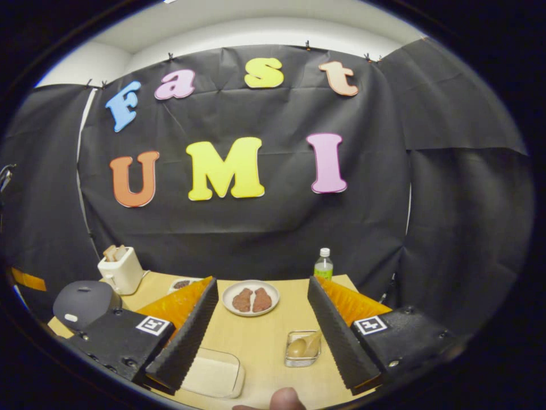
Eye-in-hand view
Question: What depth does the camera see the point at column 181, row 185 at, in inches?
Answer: Approx. 29.6 inches.

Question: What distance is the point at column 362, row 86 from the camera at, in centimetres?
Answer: Approx. 72.4 centimetres.

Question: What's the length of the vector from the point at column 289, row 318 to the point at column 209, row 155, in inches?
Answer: Approx. 31.2 inches.

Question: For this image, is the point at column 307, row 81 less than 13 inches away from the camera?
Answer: No.

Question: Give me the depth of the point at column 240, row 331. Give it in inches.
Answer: Approx. 15.9 inches.

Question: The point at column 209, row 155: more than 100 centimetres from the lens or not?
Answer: No.

